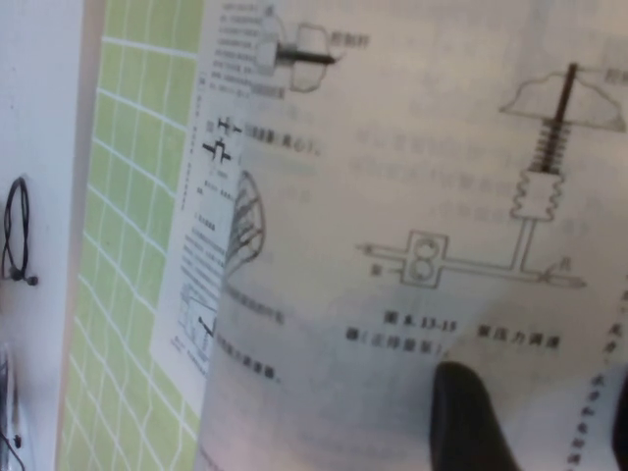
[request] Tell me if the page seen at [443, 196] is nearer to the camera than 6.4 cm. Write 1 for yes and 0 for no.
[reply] 0
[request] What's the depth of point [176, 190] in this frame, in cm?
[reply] 33.6 cm
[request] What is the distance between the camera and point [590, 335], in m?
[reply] 0.121 m
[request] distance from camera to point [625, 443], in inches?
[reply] 4.6 in
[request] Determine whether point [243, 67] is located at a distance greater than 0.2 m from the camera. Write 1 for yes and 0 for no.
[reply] 1
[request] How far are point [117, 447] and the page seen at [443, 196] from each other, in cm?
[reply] 36.1 cm
